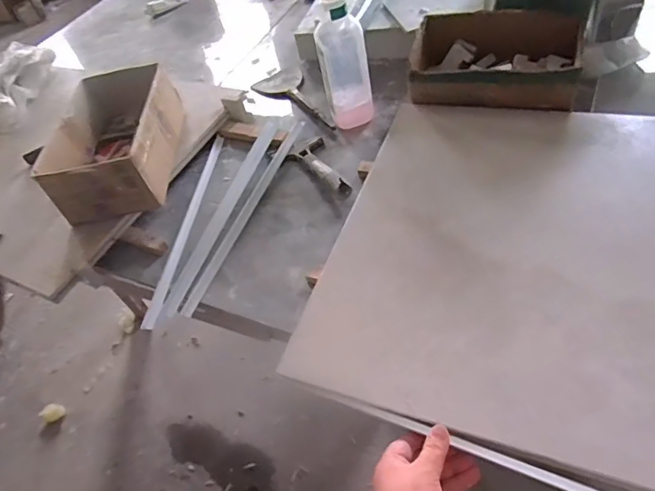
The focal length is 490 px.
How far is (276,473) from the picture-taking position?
4.484ft

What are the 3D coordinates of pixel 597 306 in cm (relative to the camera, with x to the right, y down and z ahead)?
(30.3, 6.8, 55.8)

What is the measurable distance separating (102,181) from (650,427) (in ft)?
2.482

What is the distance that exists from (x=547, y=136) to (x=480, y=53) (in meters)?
0.218

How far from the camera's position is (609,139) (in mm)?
703

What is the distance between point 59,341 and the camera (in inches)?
69.48

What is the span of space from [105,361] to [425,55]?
145.0 centimetres

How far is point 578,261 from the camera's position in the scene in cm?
59.6

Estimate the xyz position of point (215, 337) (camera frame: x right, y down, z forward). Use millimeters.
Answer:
(-381, 312, 1657)

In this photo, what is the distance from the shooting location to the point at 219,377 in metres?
1.575

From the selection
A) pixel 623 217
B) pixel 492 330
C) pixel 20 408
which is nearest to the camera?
pixel 492 330

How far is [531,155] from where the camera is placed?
28.64 inches

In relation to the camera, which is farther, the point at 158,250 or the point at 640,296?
the point at 158,250

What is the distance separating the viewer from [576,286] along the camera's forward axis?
576mm

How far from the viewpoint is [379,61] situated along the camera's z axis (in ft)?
3.289

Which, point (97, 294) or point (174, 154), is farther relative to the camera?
point (97, 294)

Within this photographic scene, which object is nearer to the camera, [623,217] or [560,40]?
[623,217]

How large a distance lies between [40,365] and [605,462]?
5.940 feet

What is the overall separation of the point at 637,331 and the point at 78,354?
172.6cm

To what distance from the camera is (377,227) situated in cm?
69.3

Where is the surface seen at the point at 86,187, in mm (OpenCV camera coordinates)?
(-373, -90, 751)

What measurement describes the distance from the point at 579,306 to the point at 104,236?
2.260 ft

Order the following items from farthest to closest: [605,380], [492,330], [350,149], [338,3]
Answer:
1. [350,149]
2. [338,3]
3. [492,330]
4. [605,380]
